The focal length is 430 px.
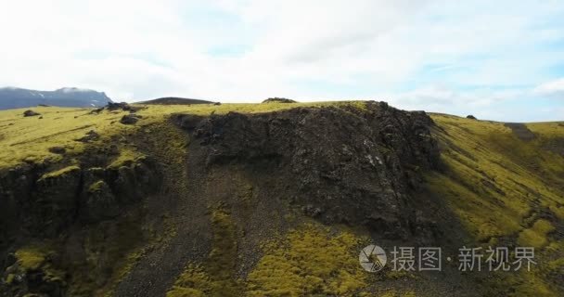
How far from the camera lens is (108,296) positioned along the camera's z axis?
7688cm

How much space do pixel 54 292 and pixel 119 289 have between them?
11.5 m

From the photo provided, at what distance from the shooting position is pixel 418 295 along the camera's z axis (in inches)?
3132

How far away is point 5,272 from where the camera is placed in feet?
258

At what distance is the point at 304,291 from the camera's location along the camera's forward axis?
7956 cm

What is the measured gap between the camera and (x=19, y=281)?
7656cm

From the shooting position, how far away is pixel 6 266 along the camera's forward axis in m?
79.8

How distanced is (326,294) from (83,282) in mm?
45520

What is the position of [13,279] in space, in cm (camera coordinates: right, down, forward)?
(-4832, 2362, 7681)

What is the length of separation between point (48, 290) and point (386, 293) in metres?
62.0

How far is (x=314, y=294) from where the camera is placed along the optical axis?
79062 millimetres

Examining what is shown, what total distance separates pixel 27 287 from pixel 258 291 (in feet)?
136

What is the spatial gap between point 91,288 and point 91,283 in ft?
3.52

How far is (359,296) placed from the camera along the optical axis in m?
78.7

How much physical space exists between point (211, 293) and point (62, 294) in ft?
89.1

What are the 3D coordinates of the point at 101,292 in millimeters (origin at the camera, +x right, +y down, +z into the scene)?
(-32941, 26336, 77938)

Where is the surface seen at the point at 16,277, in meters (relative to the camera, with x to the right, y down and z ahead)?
(-47.98, 23.19, 77.06)

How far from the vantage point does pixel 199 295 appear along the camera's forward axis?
257 ft
